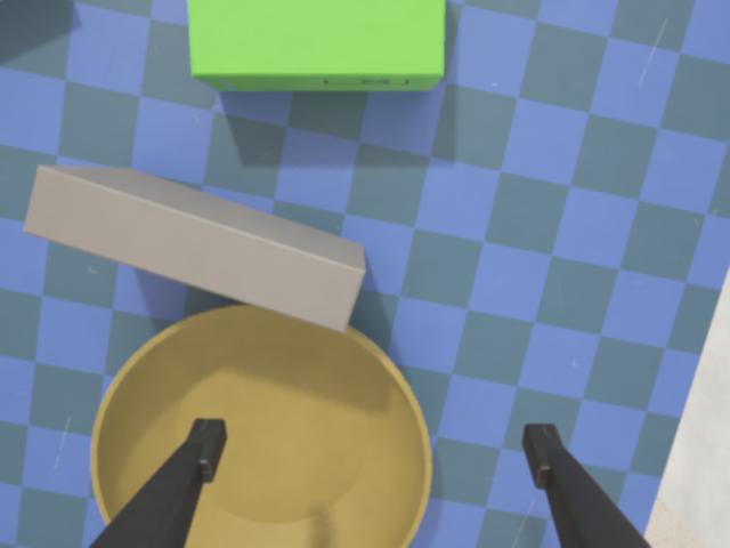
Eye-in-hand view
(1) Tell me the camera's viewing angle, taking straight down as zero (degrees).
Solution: about 10°
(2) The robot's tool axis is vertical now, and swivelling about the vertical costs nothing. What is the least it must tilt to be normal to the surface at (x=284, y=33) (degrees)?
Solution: about 0°
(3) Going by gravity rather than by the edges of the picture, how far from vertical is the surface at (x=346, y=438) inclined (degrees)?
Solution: about 90°
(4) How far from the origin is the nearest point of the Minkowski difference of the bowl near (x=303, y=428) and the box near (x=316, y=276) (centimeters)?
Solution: about 0.6 cm
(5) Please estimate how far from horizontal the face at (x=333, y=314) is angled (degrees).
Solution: about 0°
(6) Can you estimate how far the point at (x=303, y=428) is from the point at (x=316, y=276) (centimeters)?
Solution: about 10.2 cm
